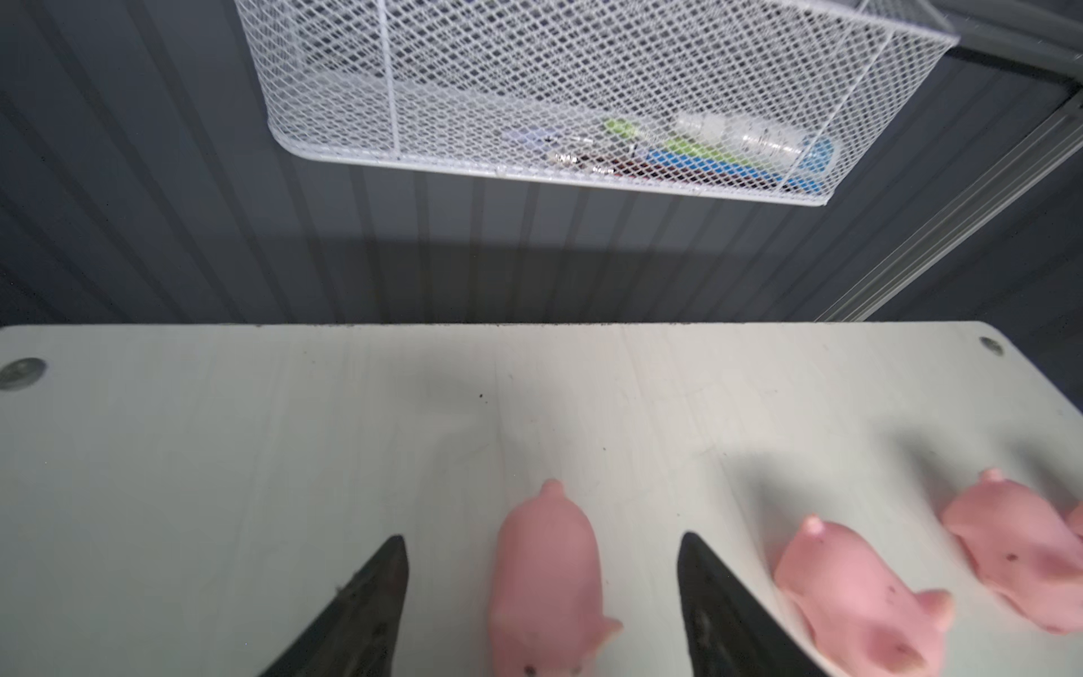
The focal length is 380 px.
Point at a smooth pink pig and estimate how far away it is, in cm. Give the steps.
Position in the image: (545, 591)
Edge pixels: (492, 578), (601, 578)
Size in pixels = 601 − 492 = 109 px
Physical size ≈ 2.9 cm
Distance = focal length × physical size / size in pixels = 380 × 2.9 / 109 = 10.1 cm
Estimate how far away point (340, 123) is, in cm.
20.4
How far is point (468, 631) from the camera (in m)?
0.109
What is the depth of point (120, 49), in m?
0.260
